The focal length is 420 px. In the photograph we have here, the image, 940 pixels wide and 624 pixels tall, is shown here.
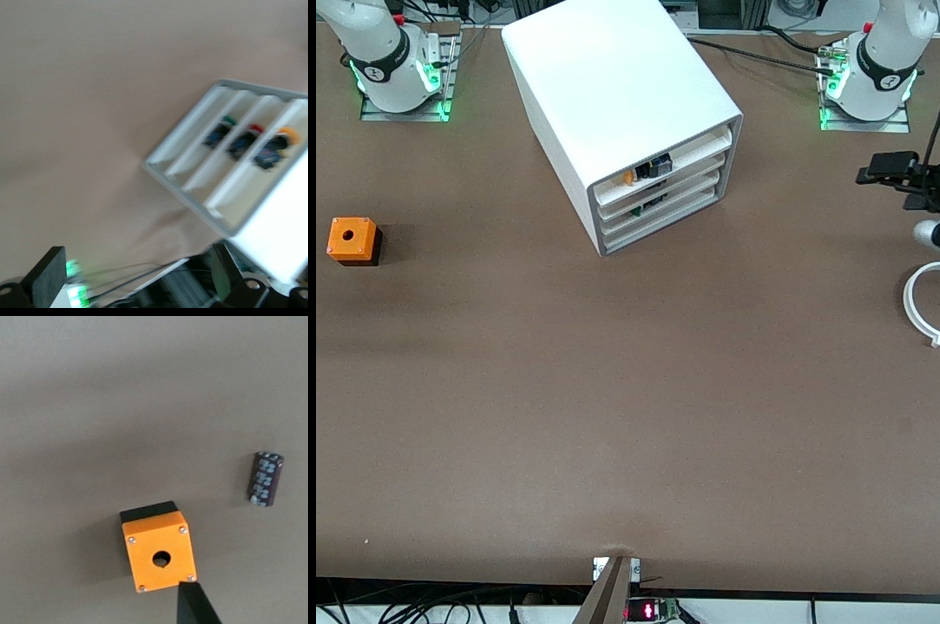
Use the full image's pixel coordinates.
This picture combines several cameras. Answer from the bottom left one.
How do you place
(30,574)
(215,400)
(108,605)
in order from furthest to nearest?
(108,605) > (30,574) > (215,400)

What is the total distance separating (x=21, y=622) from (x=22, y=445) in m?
0.255

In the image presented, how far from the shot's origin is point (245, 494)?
0.563m

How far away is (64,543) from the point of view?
0.541 metres

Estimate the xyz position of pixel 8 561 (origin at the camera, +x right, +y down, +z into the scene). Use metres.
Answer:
(-0.190, 0.120, 0.535)

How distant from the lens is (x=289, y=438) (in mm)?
547

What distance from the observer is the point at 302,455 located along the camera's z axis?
0.558 m

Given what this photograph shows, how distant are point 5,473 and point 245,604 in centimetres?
37.9

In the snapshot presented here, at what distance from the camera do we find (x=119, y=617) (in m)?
0.596

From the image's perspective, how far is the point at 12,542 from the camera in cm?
52.6

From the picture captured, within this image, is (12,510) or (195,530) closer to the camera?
(12,510)

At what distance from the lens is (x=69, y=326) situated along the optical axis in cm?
44.9

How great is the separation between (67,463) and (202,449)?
16.6cm

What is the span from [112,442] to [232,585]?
267 mm

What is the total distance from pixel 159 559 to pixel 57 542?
0.432 feet

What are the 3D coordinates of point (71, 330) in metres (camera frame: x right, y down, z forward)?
(-0.092, -0.155, 0.450)

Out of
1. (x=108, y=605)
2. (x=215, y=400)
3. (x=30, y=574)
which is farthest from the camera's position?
(x=108, y=605)

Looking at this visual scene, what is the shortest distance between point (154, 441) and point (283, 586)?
0.284 meters

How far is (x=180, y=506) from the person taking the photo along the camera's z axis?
55.2cm

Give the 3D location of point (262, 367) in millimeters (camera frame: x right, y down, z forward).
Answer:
(124, -120, 508)

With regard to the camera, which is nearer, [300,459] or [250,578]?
[300,459]

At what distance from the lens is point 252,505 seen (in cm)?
57.0
